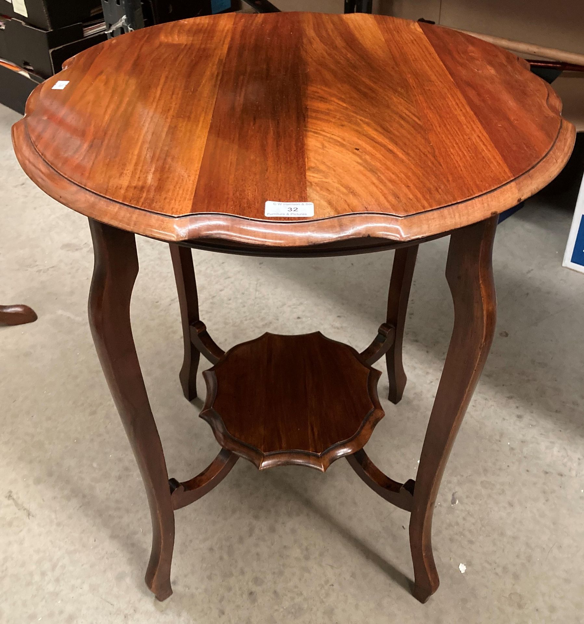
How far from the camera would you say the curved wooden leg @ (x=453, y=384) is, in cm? 131.5
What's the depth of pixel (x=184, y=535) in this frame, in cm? 168.2
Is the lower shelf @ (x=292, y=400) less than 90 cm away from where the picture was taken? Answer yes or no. No
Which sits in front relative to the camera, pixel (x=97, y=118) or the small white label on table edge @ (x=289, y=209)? small white label on table edge @ (x=289, y=209)
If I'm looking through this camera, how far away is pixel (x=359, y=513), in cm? 172.2
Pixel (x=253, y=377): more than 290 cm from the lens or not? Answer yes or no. No
